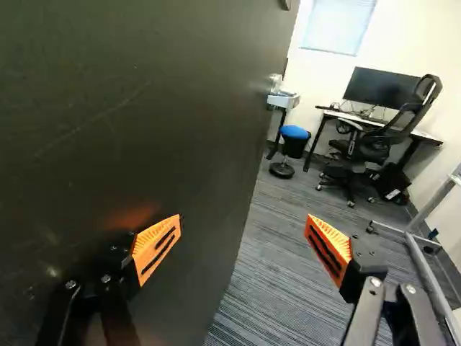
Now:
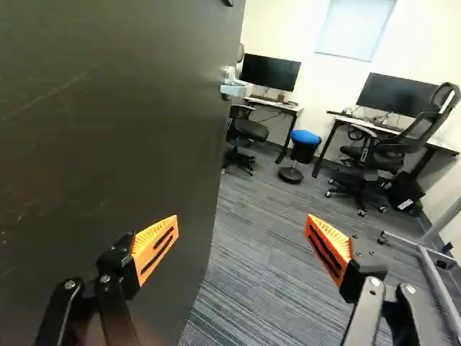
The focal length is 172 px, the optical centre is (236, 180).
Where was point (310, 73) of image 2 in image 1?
[296, 68]
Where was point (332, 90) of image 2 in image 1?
[319, 85]
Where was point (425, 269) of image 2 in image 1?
[412, 255]
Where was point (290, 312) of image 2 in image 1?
[283, 302]
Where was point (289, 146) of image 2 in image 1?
[280, 142]
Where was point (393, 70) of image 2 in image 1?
[377, 63]
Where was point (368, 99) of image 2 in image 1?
[354, 93]
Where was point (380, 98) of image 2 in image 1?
[366, 91]
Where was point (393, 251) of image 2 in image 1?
[382, 239]
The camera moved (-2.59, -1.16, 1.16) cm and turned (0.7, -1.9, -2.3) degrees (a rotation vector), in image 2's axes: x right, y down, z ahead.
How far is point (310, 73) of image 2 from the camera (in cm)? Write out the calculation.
Same point in image 1: (296, 68)
Lens distortion: small
With the camera's turn undone = (296, 68) rotated by (-0.7, 1.9, 2.3) degrees = (306, 72)
Shift in x = 306 - 310 = -4 px, too small to triangulate
Depth by eye: about 238.4 cm
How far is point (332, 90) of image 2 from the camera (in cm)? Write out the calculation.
Same point in image 1: (319, 85)
Lens distortion: small
With the camera's turn undone = (319, 85) rotated by (-0.7, 1.9, 2.3) degrees = (329, 90)
Shift in x = 329 - 332 = -3 px, too small to triangulate
Depth by eye: about 234.6 cm
